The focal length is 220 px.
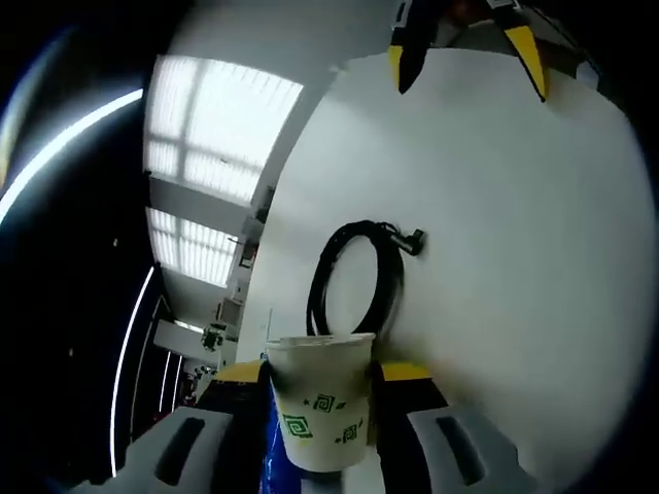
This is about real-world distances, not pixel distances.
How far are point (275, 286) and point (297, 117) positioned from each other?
1886 millimetres

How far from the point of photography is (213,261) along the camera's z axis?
3763mm

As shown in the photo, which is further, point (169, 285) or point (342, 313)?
point (169, 285)

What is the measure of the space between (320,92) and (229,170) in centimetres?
138.6

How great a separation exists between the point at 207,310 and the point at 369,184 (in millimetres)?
6006

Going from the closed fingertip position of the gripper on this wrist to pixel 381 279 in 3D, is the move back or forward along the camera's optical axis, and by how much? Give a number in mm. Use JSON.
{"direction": "forward", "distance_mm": 66}

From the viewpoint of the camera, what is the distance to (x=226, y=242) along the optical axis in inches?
131.13

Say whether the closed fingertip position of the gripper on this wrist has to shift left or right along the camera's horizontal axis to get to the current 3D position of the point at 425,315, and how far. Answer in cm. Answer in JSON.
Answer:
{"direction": "right", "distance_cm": 7.7}

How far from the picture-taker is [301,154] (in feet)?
3.412

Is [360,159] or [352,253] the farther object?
[360,159]

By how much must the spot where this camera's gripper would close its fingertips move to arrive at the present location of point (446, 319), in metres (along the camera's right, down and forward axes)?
(0.085, -0.011, 0.005)

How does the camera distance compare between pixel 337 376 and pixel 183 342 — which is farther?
pixel 183 342

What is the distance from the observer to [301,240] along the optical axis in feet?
1.679

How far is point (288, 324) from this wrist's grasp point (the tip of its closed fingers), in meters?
0.308

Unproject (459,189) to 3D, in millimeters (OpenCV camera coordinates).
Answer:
(108, -58, 145)

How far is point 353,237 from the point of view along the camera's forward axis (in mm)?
284

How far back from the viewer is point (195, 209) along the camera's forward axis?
2.689 m

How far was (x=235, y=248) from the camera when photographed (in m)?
3.442

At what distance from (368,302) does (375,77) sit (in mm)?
567

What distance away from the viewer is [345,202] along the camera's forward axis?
0.342m

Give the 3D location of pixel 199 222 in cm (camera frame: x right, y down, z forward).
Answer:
(-192.8, -59.5, 290.0)

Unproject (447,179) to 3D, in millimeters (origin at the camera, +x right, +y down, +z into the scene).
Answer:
(107, -72, 160)

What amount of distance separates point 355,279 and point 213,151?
255.9 cm

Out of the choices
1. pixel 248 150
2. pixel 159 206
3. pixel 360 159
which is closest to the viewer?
pixel 360 159

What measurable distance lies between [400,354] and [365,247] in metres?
0.134

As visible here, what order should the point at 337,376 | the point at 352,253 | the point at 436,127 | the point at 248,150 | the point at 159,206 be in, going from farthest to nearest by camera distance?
the point at 159,206
the point at 248,150
the point at 352,253
the point at 436,127
the point at 337,376

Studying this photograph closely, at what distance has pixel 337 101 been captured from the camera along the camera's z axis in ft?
2.445
